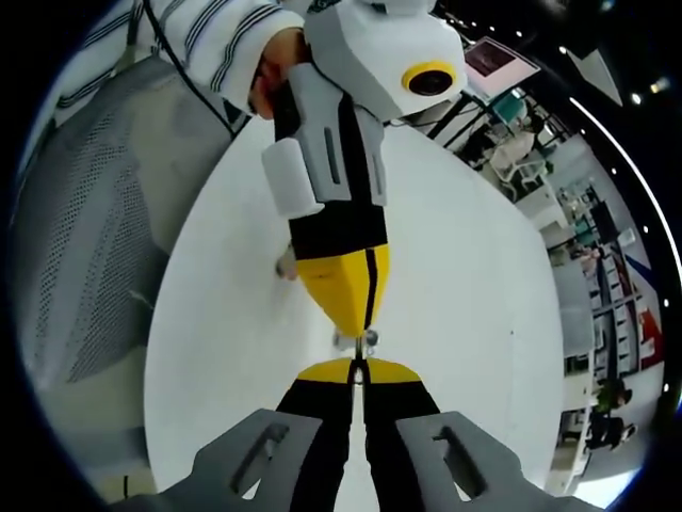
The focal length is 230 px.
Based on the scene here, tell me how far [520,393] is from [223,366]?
56.2cm

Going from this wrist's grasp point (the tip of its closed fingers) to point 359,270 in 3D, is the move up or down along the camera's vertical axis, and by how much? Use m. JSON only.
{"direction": "up", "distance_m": 0.057}

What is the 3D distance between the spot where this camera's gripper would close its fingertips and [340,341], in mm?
91

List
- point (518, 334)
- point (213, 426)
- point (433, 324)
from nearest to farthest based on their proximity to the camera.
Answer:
point (213, 426), point (433, 324), point (518, 334)

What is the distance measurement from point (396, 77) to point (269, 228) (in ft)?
0.646

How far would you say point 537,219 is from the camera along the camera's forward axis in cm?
236.6

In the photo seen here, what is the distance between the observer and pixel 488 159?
5.847ft

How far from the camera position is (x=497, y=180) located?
107.46 inches

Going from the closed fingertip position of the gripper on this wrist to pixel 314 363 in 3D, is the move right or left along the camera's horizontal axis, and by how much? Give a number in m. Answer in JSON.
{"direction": "left", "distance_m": 0.042}

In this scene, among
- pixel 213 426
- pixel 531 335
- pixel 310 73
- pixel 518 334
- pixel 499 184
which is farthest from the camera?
pixel 499 184

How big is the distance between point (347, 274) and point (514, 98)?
1.983 metres

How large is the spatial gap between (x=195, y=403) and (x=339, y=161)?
22.2 cm

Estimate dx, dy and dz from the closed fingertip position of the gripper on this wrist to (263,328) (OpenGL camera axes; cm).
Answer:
(-8.8, -0.2, -6.7)

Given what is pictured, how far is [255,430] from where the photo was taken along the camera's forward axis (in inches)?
1.75

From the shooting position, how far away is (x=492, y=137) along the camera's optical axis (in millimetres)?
1592

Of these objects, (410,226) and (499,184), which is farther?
(499,184)

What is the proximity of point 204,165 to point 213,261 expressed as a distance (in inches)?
5.02

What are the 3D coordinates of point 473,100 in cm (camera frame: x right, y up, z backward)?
(34.8, 46.0, -46.2)

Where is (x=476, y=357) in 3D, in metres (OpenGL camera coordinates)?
(0.201, -0.160, -0.303)

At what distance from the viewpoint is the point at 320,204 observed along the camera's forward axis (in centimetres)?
8.3

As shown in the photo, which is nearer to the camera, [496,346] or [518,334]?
[496,346]

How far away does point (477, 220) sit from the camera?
1.514ft

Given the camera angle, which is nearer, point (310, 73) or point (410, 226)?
point (310, 73)

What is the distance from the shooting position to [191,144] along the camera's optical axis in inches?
7.14

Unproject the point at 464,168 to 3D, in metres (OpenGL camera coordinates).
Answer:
(0.315, 0.261, -0.549)

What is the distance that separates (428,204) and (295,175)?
1.155ft

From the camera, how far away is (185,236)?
0.184 metres
